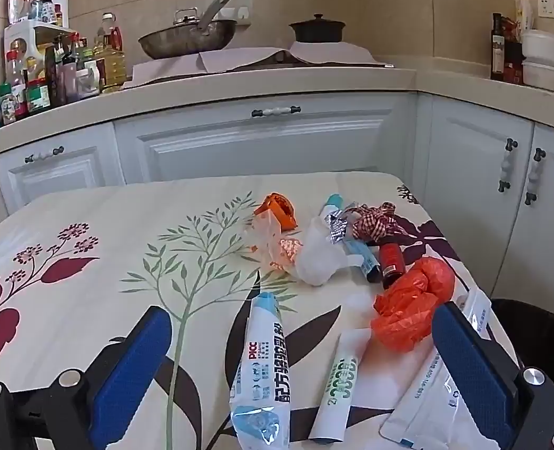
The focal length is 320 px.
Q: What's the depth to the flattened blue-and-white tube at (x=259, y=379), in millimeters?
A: 181 millimeters.
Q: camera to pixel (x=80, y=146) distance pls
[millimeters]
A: 653 millimeters.
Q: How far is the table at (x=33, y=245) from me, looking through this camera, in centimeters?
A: 39.3 centimeters.
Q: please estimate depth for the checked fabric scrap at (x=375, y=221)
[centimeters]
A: 32.5 centimeters.
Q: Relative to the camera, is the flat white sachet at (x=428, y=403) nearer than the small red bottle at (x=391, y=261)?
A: Yes.
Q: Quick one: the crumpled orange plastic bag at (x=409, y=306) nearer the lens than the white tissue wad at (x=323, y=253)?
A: Yes.
